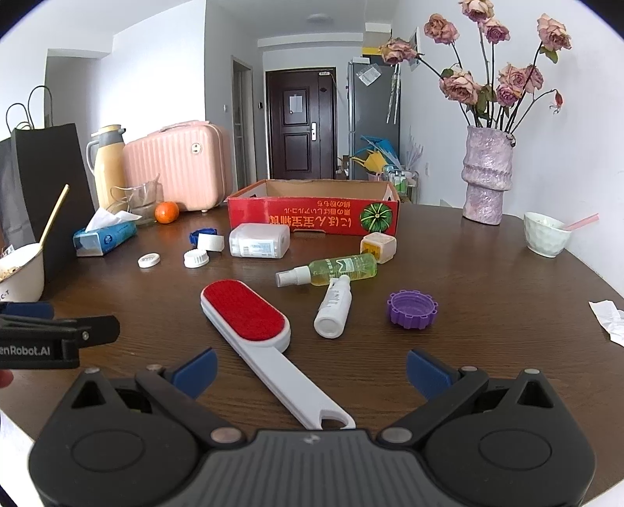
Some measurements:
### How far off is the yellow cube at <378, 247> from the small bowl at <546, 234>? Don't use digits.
Thirty-six centimetres

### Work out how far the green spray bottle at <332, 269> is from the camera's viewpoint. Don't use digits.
Thirty-five centimetres

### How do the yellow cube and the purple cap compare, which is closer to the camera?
The purple cap

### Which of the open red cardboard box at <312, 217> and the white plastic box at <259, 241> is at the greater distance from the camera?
The open red cardboard box

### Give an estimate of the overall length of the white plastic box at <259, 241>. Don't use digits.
Nine centimetres

